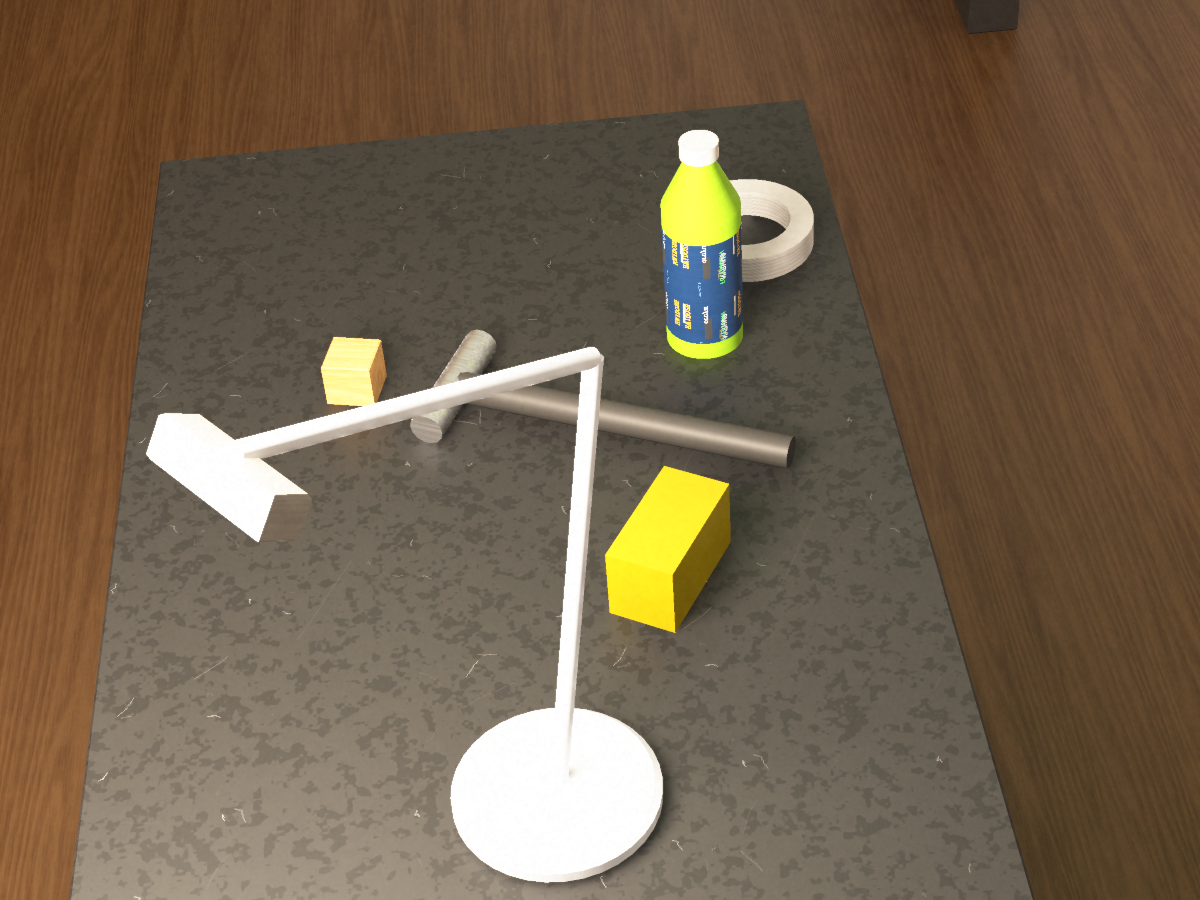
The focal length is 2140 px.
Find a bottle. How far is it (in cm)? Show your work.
Location: (702, 252)
Edge pixels: (662, 245), (741, 243)
Apparent size = sqrt((741 - 662)^2 + (245 - 243)^2) = 79 px
Real size: about 6.1 cm
Depth = focal length * real size / apparent size = 2140 * 6.1 / 79 = 165.2 cm
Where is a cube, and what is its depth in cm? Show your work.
Location: (353, 371)
Edge pixels: (321, 370), (385, 373)
Apparent size = sqrt((385 - 321)^2 + (373 - 370)^2) = 64 px
Real size: about 5.1 cm
Depth = focal length * real size / apparent size = 2140 * 5.1 / 64 = 170.5 cm
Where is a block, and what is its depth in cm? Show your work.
Location: (668, 548)
Edge pixels: (626, 617), (709, 479)
Apparent size = sqrt((709 - 626)^2 + (617 - 479)^2) = 161 px
Real size: about 11.4 cm
Depth = focal length * real size / apparent size = 2140 * 11.4 / 161 = 151.5 cm
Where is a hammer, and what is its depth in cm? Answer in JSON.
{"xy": [610, 414], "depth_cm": 162.8}
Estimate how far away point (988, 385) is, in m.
2.588
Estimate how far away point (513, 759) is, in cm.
138.5
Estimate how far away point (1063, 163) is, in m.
2.925
